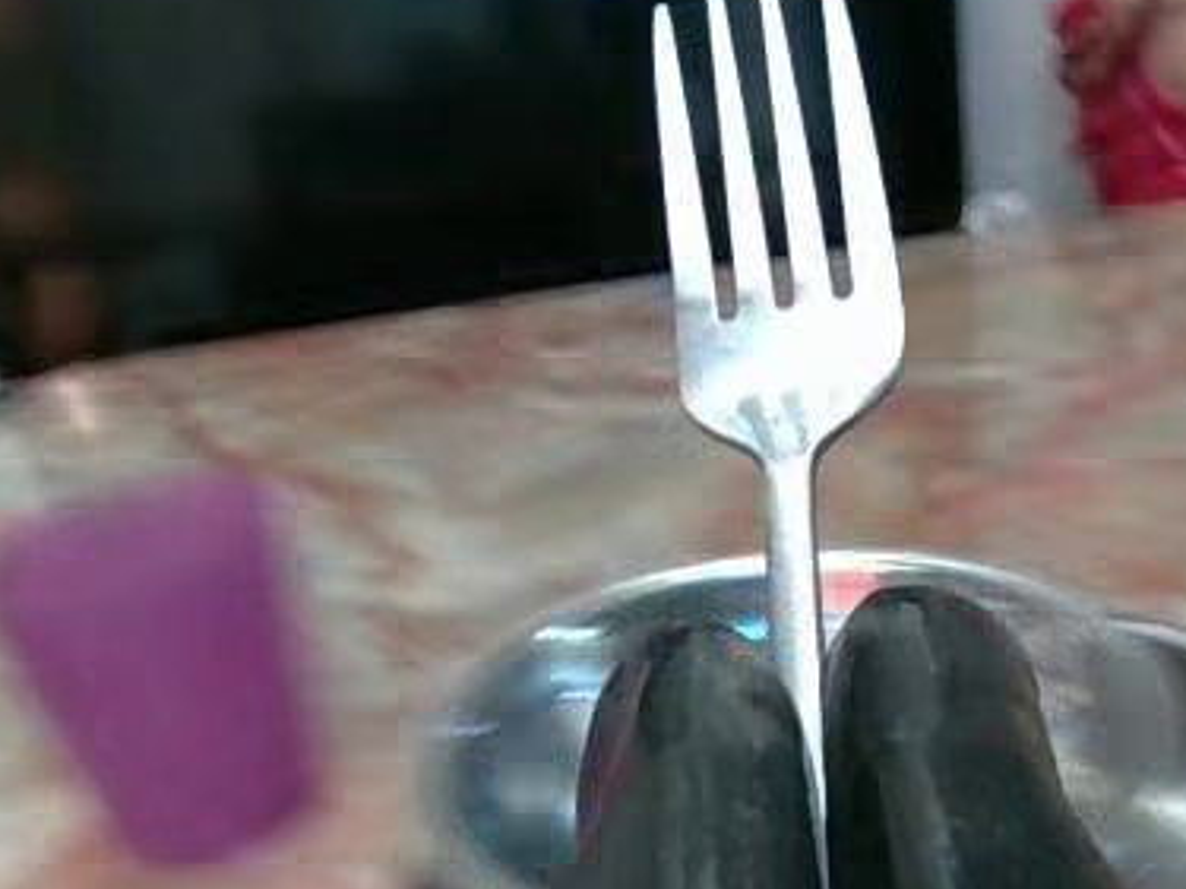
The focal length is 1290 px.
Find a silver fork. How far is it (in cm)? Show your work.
Pixel: (776, 374)
Edges: (686, 405), (887, 388)
Span in pixels = sqrt((887 - 686)^2 + (405 - 388)^2) = 202 px
Actual span ≈ 2.1 cm
Distance from the camera = focal length * actual span / span in pixels = 1290 * 2.1 / 202 = 13.4 cm
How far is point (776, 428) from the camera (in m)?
0.129
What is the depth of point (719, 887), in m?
0.069
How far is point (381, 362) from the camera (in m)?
0.817
